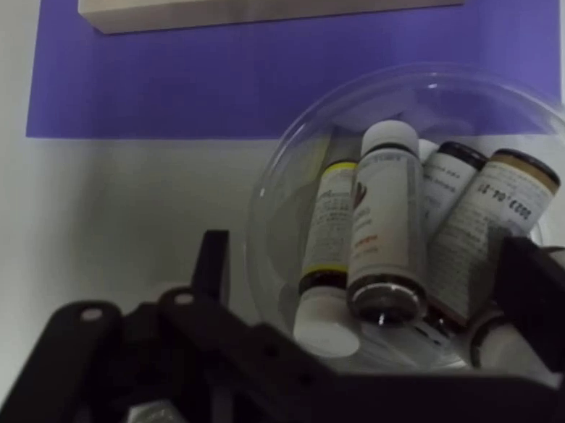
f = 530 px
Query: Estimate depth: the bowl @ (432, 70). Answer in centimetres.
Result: 24.4 centimeters
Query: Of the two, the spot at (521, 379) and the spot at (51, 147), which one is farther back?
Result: the spot at (51, 147)
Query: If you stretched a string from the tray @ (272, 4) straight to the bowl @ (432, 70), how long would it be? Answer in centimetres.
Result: 7.9 centimeters
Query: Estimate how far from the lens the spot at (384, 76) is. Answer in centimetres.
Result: 24.7 centimeters
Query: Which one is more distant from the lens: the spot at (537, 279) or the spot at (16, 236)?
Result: the spot at (16, 236)
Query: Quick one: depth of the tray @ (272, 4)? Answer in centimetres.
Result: 24.2 centimeters
